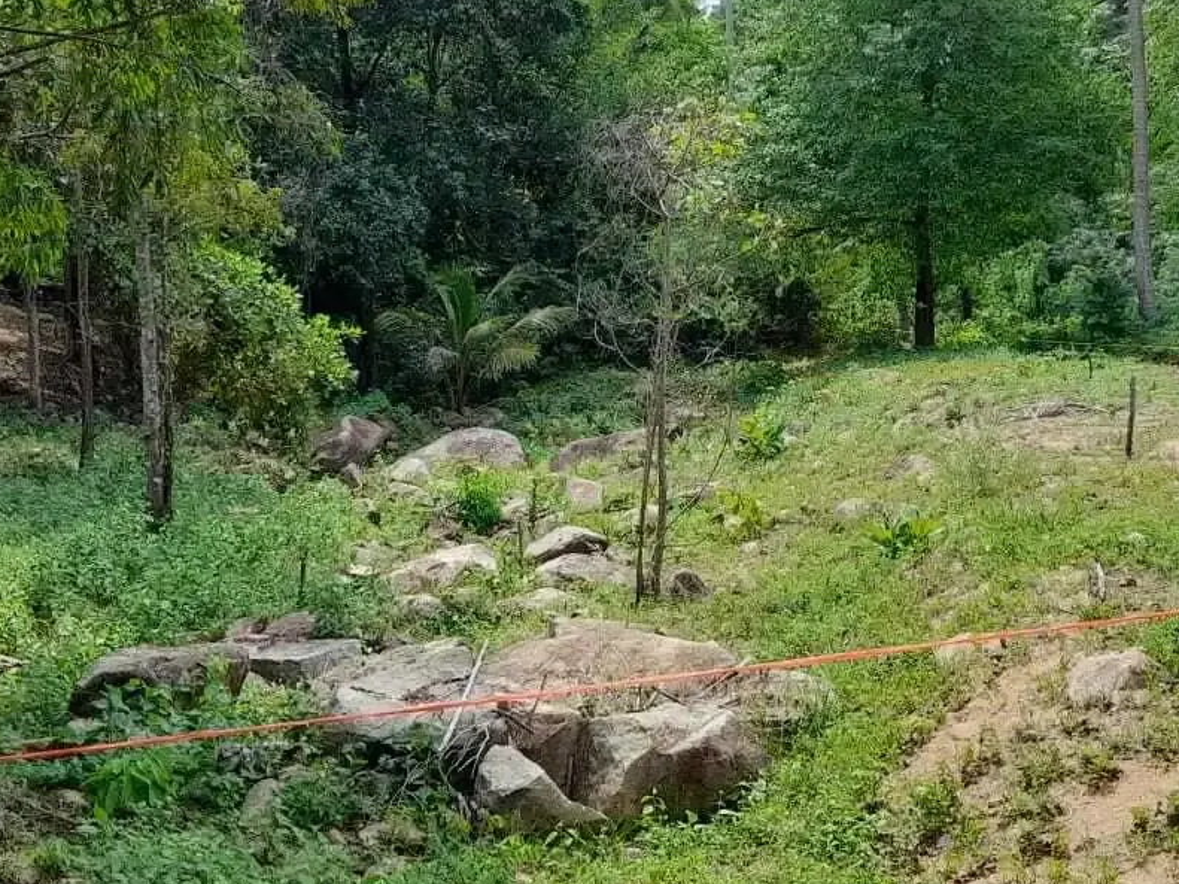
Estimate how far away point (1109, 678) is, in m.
6.242
